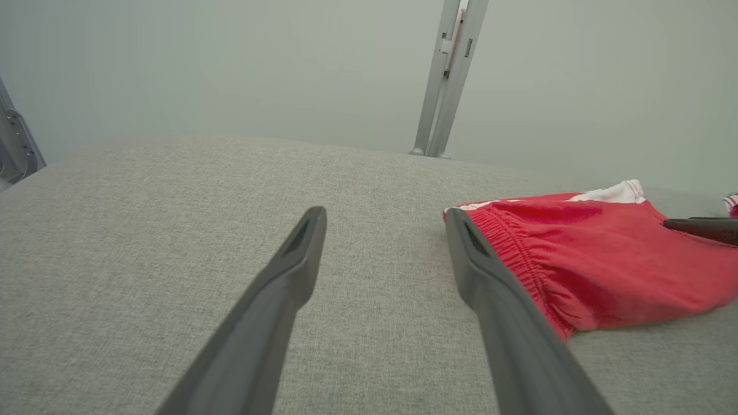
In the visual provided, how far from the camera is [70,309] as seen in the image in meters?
0.19

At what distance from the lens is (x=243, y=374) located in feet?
0.19

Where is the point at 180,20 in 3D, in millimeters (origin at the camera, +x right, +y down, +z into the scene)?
(-387, -384, 595)

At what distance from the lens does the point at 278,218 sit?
27.2 cm

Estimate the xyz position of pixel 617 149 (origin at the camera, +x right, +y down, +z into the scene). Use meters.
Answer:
(0.644, -0.150, 0.734)

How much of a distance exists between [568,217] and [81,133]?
106.0 cm

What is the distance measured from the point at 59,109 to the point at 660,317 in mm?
1150

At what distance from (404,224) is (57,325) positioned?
0.839 ft

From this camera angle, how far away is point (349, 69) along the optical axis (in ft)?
2.13

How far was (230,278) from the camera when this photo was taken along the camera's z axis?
21.7 centimetres

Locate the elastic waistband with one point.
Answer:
(524,260)

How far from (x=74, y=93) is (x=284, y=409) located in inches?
36.29

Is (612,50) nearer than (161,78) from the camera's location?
Yes

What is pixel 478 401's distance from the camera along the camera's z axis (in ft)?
0.56

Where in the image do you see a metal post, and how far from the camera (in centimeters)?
[450, 70], 63.7 centimeters

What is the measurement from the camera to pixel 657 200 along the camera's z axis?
0.41m

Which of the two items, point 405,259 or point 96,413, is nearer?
point 96,413

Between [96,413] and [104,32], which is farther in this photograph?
[104,32]

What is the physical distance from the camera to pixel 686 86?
63.4 cm
